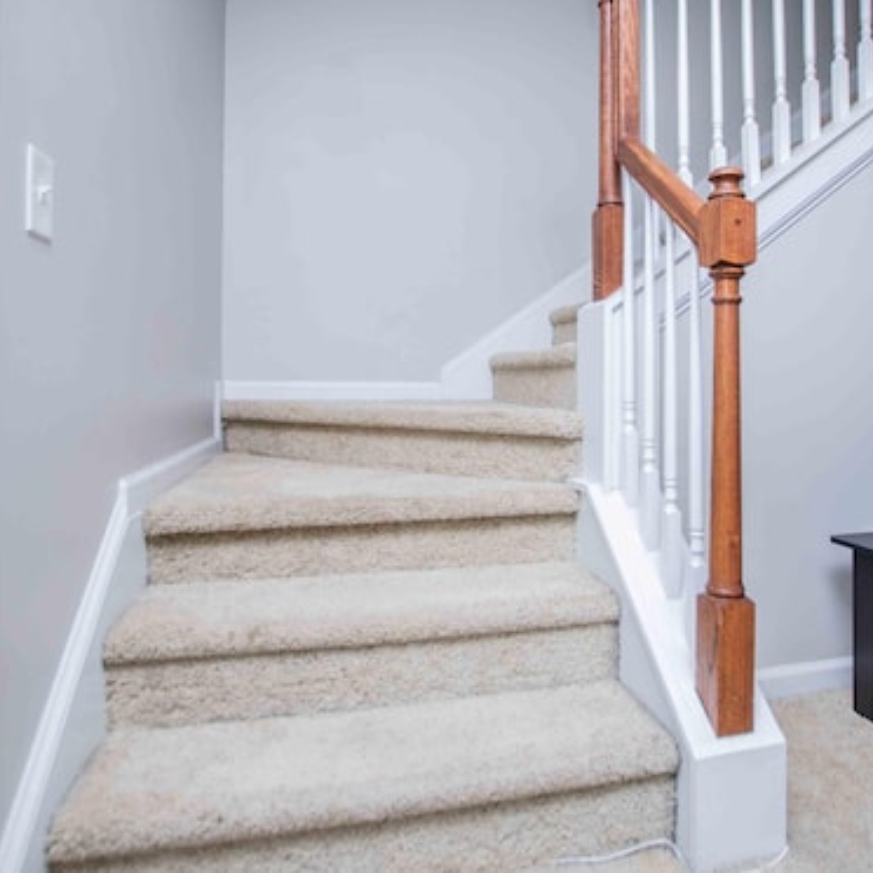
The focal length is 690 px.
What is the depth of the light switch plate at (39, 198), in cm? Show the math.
Edges: (39, 149), (38, 239)
True size ≈ 13.1 cm
Apparent size = √((39 - 38)² + (239 - 149)²) = 90 px
Depth = focal length · true size / apparent size = 690 · 13.1 / 90 = 100.4 cm
